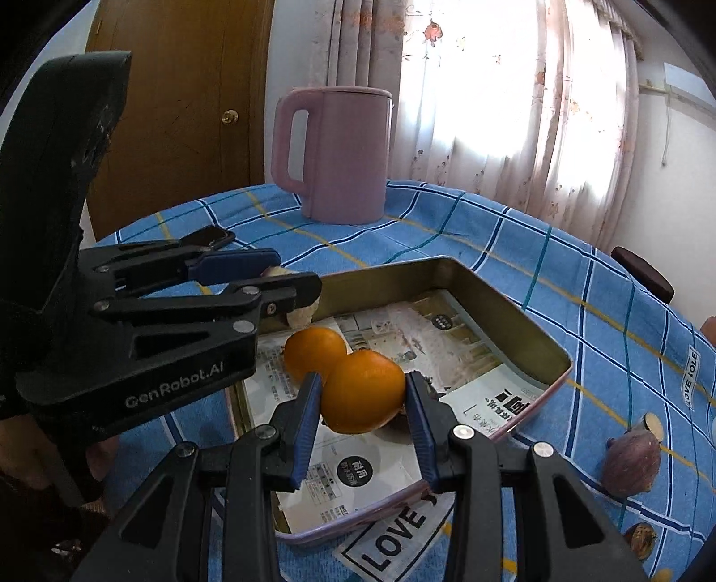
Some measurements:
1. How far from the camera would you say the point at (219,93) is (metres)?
0.659 metres from the camera.
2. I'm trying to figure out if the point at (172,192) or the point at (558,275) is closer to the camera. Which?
Pretty sure it's the point at (558,275).
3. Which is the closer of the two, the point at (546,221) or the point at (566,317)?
The point at (566,317), by the look of it.
